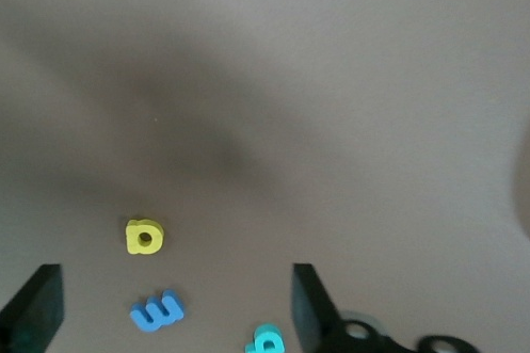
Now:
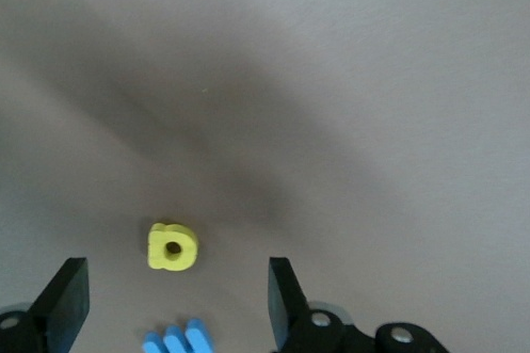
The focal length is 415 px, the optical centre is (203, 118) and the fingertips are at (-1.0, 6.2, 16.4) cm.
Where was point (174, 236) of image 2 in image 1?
[145, 228]
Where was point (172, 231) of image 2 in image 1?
[143, 225]
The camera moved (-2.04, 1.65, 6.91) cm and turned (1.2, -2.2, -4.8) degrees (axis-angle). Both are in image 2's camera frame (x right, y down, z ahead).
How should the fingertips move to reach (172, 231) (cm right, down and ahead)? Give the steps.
Match in image 1: (143, 225)
Lens distortion: small
Corrected for the turn = (143, 225) rotated by (-1.2, 2.2, 4.8) degrees = (150, 229)
Disparity in x = 150 − 172 = -22 px
Pixels from centre = 150 − 203 = -53 px
Depth = (focal length × move right − pixels from centre × move ahead) / disparity = (415 × (-2.04) − (-53) × 6.91) / (-22) = (-846.6 − (-366.23)) / (-22) = -480.37 / (-22) = 21.8 cm
Right of the camera = (x − centre x) × depth / focal length = (172 − 203) × 21.8 / 415 = -1.6 cm
Down from the camera = (y − centre y) × depth / focal length = (231 − 118) × 21.8 / 415 = 5.9 cm
From the fingertips = (right, down, depth) − fingertips = (-1.6, 5.9, 21.8) − (-1.0, 6.2, 16.4) = (-0.6, -0.3, 5.4) cm
Is that point where the fingertips would close? no
